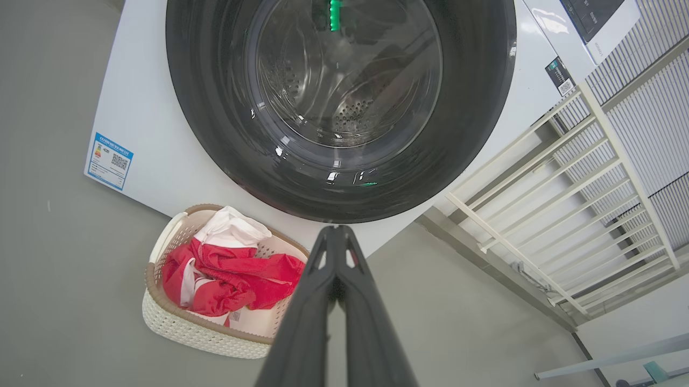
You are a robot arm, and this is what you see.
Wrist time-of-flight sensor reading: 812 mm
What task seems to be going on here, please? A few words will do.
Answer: Doing the laundry
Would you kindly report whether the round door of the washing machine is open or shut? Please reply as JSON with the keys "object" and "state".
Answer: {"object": "washing machine door", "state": "shut"}
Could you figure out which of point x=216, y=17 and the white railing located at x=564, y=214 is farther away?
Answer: white railing located at x=564, y=214
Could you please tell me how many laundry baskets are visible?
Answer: One basket
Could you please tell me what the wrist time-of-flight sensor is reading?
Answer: The wrist time-of-flight sensor is reading 812 mm.
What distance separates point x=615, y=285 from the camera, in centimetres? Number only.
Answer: 200.4
